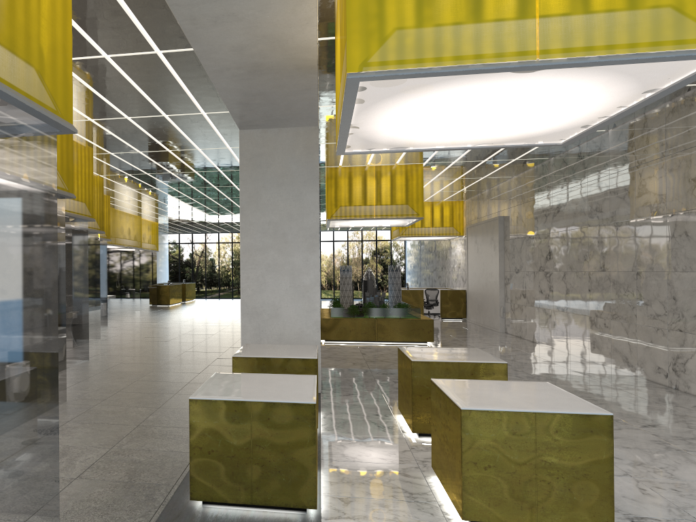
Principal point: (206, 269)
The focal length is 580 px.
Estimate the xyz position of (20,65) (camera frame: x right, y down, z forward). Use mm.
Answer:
(-1556, -1713, 4865)

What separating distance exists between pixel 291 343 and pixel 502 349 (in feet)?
31.5

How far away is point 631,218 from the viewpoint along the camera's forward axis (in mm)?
13403

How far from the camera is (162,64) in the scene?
968 cm

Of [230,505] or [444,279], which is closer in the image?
[230,505]

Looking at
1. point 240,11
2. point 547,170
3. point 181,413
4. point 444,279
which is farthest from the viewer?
point 444,279

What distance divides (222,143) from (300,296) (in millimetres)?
5718

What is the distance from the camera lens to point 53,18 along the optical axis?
547 centimetres

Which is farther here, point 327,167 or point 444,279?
point 444,279

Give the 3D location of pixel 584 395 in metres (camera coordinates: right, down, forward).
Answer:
(7.34, 2.44, 11.30)

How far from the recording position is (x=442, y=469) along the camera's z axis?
6325mm

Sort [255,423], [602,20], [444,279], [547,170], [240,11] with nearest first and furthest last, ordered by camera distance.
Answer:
[602,20]
[255,423]
[240,11]
[547,170]
[444,279]

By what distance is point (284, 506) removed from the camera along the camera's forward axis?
18.9 feet

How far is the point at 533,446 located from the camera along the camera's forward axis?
532cm

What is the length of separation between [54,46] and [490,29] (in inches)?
152

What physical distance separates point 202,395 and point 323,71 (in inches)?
258

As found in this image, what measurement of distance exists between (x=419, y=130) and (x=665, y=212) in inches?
339

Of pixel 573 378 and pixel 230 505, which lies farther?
pixel 573 378

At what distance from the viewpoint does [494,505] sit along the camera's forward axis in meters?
5.39

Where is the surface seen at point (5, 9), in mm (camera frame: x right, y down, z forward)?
(-1602, -2085, 4639)

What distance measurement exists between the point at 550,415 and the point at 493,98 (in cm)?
308

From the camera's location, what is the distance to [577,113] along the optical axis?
6.31 m

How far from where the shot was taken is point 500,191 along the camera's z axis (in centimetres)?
2308
